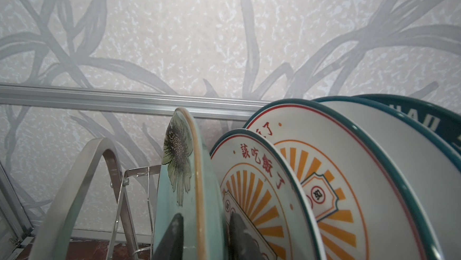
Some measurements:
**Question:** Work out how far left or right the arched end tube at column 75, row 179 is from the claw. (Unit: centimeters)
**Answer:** Left 8.8 centimeters.

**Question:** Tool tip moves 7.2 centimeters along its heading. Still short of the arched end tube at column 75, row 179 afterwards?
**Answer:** No.

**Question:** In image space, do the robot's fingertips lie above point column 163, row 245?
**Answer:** Yes.

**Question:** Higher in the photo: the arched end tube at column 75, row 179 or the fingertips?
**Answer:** The arched end tube at column 75, row 179.

